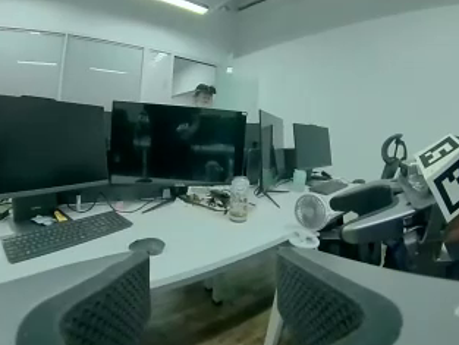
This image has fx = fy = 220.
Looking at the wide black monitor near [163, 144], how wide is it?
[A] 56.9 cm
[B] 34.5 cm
[B] 34.5 cm
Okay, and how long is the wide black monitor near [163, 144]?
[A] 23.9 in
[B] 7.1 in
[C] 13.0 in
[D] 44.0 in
[A] 23.9 in
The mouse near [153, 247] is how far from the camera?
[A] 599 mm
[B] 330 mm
[A] 599 mm
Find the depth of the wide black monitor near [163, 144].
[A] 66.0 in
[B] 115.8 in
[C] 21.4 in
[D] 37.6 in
[D] 37.6 in
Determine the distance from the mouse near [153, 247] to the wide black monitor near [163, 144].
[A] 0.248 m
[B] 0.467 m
[B] 0.467 m
